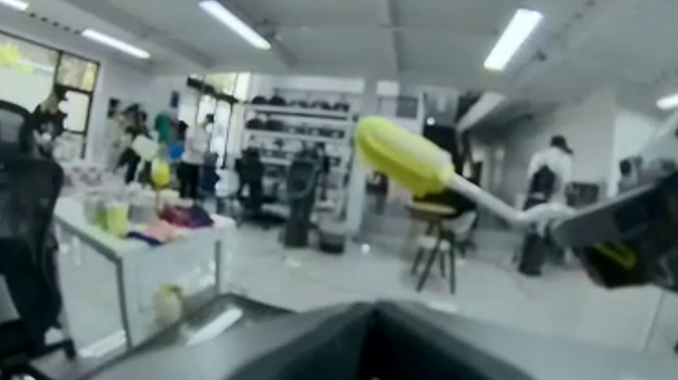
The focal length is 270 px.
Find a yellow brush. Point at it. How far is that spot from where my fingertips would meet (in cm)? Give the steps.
Where the fingertips would meet: at (388, 292), depth ≈ 11.0 cm
Yellow brush: at (406, 158), depth ≈ 21.9 cm
Ahead = object depth - fingertip depth = 21.9 - 11.0 = 10.9 cm
Right of the fingertips ≈ 2.2 cm
Down from the fingertips ≈ -6.0 cm
Total distance = √(ahead² + right² + down²) = √(10.9² + 2.2² + (-6.0)²) = 12.6 cm
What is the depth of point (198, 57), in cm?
437.5
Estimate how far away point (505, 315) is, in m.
2.007
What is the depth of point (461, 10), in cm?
256.5
